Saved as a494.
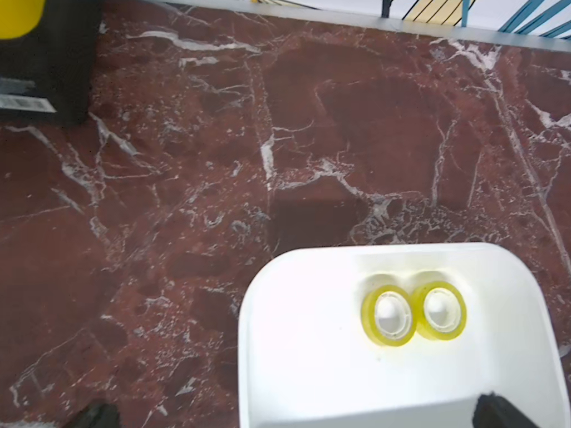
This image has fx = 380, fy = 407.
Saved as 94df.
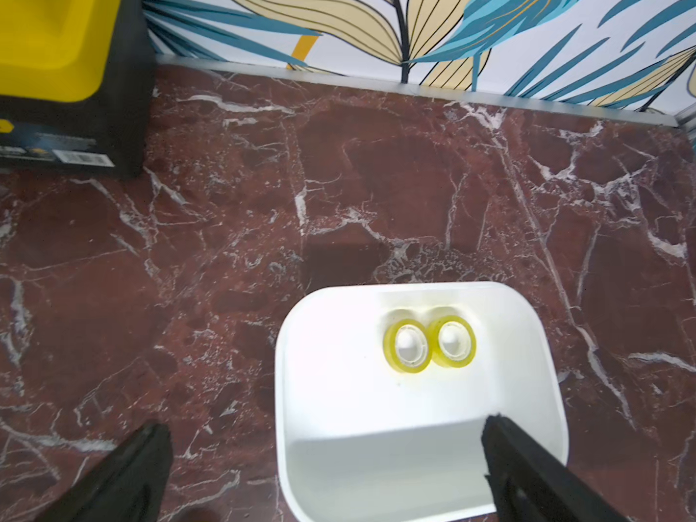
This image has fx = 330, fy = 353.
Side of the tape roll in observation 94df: right.
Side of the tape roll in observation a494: right.
